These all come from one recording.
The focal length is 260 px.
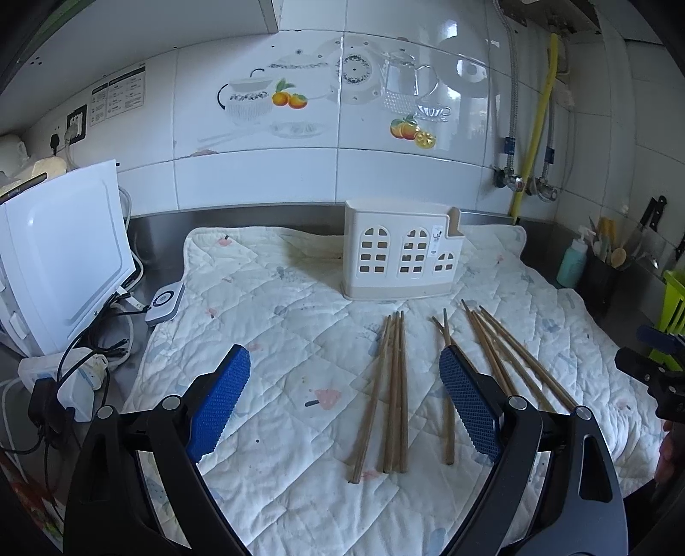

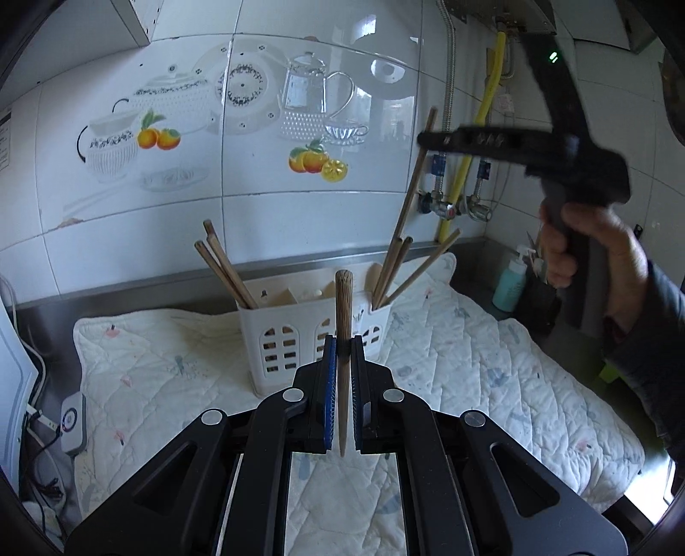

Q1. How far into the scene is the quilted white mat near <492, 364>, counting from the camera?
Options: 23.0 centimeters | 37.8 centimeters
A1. 37.8 centimeters

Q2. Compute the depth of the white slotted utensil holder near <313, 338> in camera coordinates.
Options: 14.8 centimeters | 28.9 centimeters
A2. 28.9 centimeters

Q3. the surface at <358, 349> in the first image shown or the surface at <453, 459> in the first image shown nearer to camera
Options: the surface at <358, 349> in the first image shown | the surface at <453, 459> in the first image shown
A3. the surface at <453, 459> in the first image shown

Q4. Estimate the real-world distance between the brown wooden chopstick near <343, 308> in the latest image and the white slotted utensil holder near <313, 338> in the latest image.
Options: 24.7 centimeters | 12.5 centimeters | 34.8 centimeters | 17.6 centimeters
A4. 17.6 centimeters

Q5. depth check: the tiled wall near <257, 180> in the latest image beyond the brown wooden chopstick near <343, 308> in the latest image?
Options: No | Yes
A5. Yes

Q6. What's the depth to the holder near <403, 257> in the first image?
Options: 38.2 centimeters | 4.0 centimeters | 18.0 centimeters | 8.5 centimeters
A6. 38.2 centimeters

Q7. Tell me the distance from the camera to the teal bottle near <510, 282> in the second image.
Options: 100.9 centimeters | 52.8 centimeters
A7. 52.8 centimeters

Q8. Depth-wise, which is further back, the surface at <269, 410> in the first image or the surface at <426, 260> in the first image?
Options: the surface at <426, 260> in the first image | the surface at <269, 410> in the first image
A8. the surface at <426, 260> in the first image

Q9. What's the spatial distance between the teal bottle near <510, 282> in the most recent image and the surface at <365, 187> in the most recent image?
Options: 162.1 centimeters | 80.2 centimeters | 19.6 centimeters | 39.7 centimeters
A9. 39.7 centimeters

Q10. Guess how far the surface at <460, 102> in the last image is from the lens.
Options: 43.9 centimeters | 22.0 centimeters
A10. 43.9 centimeters

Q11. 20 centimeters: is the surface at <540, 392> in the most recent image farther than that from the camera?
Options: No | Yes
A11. Yes

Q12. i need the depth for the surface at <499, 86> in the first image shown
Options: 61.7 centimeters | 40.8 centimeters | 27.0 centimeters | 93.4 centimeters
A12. 40.8 centimeters

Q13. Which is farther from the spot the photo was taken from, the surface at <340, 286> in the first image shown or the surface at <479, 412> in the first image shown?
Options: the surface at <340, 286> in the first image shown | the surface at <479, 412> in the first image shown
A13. the surface at <340, 286> in the first image shown

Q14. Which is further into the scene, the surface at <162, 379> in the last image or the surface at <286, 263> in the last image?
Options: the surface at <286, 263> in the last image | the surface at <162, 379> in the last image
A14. the surface at <286, 263> in the last image

